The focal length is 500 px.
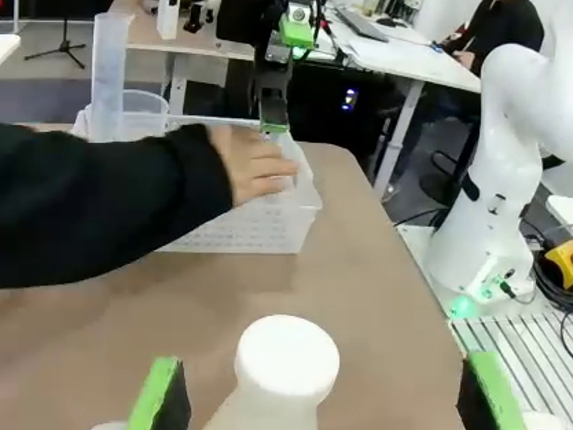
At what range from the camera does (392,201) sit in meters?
2.522

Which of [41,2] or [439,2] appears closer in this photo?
[41,2]

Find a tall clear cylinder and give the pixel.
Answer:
(106, 62)

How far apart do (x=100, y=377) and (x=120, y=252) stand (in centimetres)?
11.5

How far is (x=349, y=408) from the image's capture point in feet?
1.357

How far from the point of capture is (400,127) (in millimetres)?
1939

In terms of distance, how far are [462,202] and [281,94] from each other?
0.443 meters

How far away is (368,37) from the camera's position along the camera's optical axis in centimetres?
206.8

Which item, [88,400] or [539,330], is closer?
[88,400]

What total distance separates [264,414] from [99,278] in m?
0.306

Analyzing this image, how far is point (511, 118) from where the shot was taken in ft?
2.193

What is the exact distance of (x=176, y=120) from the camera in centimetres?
65.3

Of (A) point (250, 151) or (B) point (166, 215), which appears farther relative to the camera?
(A) point (250, 151)

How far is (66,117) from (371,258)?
2438 millimetres

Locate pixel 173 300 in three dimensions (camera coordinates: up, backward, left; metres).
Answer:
(-0.084, -0.482, 0.113)

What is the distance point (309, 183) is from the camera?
22.64 inches

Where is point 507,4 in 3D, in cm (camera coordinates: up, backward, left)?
(101.9, -207.6, -104.0)

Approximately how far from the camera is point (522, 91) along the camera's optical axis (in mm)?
624
